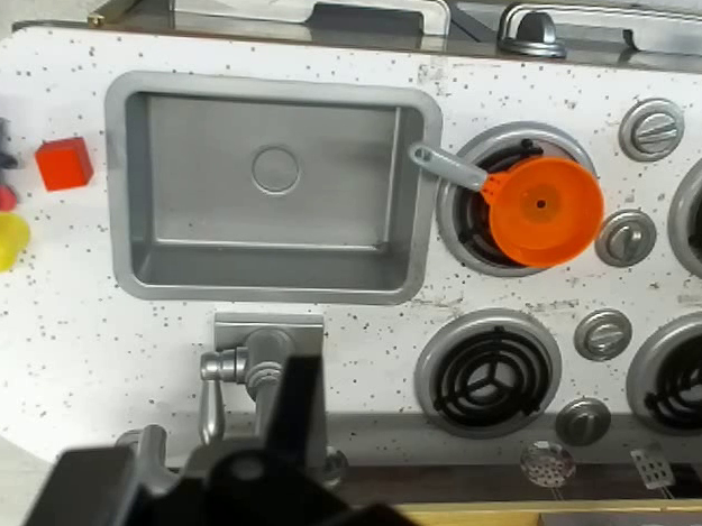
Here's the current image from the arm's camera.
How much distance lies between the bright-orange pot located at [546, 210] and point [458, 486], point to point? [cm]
27.0 cm
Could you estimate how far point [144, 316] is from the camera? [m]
0.694 m
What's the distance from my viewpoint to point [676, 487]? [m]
0.739 m
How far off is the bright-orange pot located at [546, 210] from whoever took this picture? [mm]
637 mm
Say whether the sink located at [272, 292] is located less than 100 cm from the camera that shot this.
yes
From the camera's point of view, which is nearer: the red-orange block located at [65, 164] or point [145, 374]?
the red-orange block located at [65, 164]
